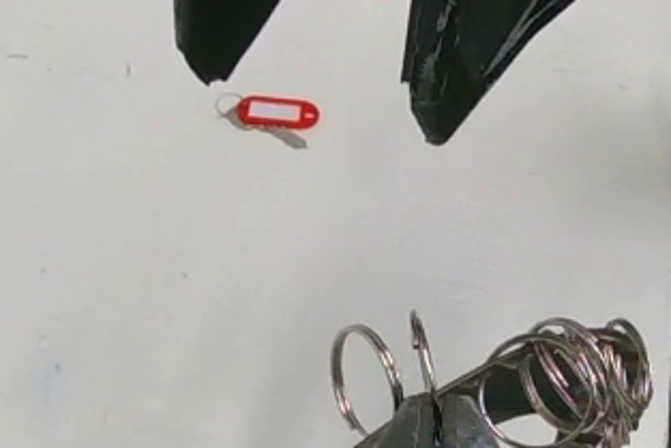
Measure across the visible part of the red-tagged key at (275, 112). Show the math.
True size ~ 4.8 cm
Opposite edges: (236, 110), (317, 115)
Size in the image = sqrt((317 - 236)**2 + (115 - 110)**2) = 81 px
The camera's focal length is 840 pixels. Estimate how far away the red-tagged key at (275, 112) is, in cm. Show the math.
Distance = focal length * true size / size in the image = 840 * 4.8 / 81 = 49.8 cm
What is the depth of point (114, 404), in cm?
39.8
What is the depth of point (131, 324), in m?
0.422
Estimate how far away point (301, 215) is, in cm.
46.9
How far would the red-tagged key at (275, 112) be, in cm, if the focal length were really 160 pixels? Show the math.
Distance = focal length * true size / size in the image = 160 * 4.8 / 81 = 9.5 cm
